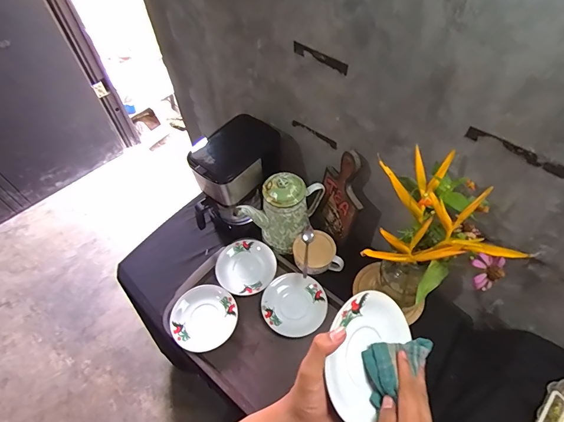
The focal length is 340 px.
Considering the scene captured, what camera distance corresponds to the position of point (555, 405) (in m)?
0.572

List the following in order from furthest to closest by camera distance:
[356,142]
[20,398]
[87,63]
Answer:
[87,63] > [20,398] > [356,142]

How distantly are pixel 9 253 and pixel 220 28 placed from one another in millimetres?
1339

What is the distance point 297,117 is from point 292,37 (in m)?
0.179

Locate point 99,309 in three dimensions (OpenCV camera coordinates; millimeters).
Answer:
(-729, 394, 1367)

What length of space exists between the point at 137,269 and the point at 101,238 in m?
0.826

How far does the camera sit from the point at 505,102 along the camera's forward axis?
456 millimetres

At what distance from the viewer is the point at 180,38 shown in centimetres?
76.7

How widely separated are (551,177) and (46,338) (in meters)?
1.583

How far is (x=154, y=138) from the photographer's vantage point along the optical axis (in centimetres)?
216.0

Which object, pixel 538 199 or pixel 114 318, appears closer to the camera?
pixel 538 199

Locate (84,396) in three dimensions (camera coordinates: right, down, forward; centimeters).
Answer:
(-68.8, 64.9, 119.4)

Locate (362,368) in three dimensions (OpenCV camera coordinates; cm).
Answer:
(9.4, 18.4, 39.8)

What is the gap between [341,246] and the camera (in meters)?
0.797

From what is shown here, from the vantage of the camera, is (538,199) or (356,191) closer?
(538,199)

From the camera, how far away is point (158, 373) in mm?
1245

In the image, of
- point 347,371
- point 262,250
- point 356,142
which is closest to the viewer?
point 347,371

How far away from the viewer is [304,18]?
560mm

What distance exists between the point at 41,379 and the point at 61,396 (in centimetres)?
9.4

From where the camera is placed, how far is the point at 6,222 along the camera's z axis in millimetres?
1433

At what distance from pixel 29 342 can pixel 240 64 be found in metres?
1.269

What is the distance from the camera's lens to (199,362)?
0.703 meters
